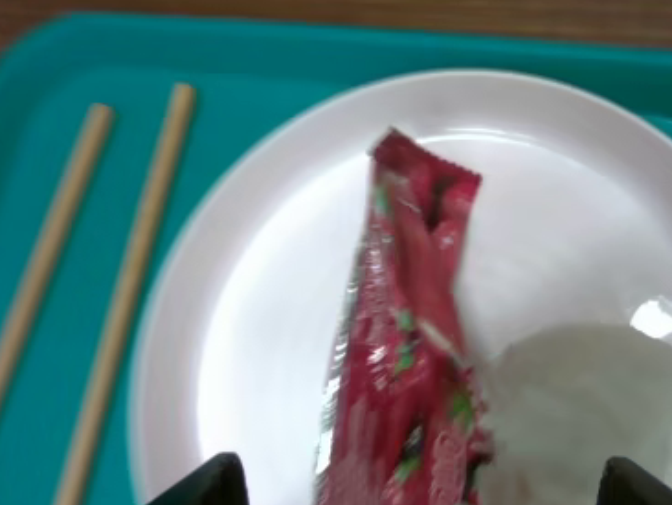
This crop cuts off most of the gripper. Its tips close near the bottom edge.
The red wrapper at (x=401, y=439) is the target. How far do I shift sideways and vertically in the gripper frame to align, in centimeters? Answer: 0.5 centimeters left, 3.1 centimeters down
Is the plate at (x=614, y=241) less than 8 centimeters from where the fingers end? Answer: no
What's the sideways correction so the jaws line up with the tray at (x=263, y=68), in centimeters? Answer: 5.8 centimeters left
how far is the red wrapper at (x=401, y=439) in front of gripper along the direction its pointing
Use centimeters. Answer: 4.8 centimeters
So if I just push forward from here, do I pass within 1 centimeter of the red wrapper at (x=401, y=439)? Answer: no
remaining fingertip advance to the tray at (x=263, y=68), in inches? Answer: 6.1 inches
